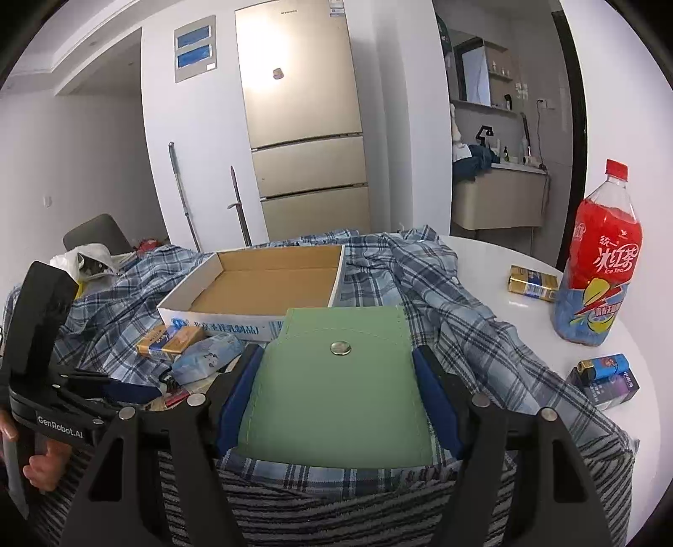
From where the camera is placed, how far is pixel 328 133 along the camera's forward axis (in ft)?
3.368

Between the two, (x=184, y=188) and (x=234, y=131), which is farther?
(x=184, y=188)

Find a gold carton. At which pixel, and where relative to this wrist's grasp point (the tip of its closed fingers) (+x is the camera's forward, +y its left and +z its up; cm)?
[532, 284], offset (15.8, -27.6, 3.2)

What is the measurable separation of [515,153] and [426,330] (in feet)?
6.838

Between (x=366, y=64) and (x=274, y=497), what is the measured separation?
75.70 inches

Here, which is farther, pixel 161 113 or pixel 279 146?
pixel 161 113

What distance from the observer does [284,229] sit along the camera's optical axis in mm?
1245

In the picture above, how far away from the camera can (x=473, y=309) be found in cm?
24.7

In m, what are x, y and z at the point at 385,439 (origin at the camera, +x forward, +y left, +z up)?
(0.079, -0.018, -0.057)

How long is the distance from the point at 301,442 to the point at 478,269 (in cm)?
39.6

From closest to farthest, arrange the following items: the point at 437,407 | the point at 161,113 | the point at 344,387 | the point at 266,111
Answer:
the point at 437,407
the point at 344,387
the point at 266,111
the point at 161,113

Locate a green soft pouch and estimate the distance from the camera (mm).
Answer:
(336, 391), 98 mm

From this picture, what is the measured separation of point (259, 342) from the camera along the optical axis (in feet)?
0.942

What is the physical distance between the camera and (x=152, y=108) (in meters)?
1.181

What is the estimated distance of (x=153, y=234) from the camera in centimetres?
286.9

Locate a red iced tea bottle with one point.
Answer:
[597,261]

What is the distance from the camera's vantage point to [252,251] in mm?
430

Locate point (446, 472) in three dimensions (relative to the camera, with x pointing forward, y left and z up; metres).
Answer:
(0.134, -0.079, -0.136)

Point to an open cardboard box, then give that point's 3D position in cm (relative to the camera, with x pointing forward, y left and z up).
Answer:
[269,282], at (40.2, 10.5, -0.2)

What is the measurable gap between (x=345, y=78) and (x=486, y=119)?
1.202 m

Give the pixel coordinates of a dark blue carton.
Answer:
[605, 383]

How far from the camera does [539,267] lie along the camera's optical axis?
36.0 cm
